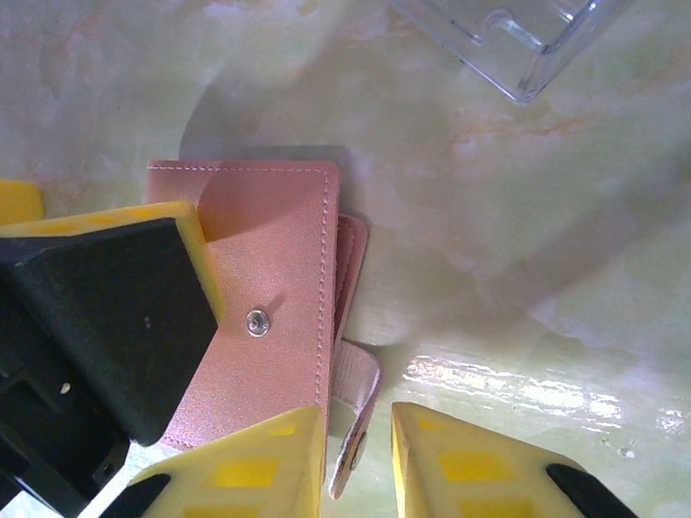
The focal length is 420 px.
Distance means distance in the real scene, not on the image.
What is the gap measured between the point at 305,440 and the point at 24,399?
0.057 metres

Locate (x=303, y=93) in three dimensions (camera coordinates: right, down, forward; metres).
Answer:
(-0.014, -0.052, 0.132)

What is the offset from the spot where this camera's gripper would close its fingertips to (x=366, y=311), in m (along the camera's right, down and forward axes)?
(0.004, -0.020, 0.045)

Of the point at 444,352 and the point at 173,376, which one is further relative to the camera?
the point at 444,352

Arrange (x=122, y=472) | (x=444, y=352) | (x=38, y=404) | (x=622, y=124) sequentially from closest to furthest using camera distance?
1. (x=38, y=404)
2. (x=622, y=124)
3. (x=444, y=352)
4. (x=122, y=472)

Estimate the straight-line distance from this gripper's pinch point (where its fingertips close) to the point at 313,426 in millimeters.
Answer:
15

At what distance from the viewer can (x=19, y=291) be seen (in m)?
0.077

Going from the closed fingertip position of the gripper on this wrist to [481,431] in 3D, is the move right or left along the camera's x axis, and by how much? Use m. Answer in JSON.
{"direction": "right", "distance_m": 0.022}

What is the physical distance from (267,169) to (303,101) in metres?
0.024

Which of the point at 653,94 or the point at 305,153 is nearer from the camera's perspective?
the point at 653,94

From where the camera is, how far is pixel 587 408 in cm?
11.9

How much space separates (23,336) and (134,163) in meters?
0.098

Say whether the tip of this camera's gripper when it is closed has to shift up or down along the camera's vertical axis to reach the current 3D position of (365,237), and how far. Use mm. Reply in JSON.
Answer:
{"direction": "up", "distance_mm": 43}

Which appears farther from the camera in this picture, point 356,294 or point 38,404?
point 356,294

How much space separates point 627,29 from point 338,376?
0.415 ft

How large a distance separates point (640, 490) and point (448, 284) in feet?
0.258

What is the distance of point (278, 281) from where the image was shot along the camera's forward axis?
13.7cm

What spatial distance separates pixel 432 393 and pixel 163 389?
0.262 feet

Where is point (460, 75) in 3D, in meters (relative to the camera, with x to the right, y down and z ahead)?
(0.031, -0.051, 0.115)

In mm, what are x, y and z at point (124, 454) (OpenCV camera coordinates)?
(-56, 48, 103)

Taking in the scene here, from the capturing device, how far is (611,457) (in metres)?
0.119

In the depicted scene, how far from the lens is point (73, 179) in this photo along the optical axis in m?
0.174

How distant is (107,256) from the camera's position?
8.7 cm

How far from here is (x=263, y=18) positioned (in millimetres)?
132

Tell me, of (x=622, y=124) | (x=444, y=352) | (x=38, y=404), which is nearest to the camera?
(x=38, y=404)

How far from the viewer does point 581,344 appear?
0.117 metres

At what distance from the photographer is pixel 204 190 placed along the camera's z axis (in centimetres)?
14.2
